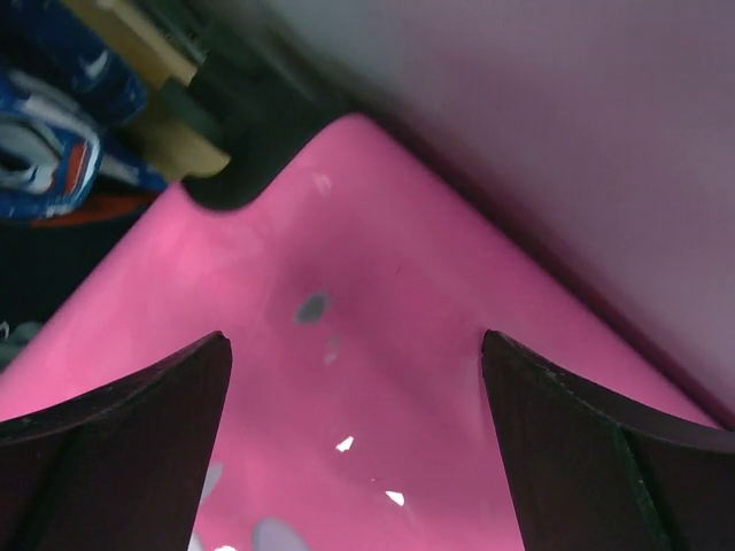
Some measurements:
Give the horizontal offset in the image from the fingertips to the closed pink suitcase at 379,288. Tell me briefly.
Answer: About 0.9 centimeters to the right, I think.
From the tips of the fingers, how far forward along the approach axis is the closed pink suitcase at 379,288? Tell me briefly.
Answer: It's 3.1 centimeters.
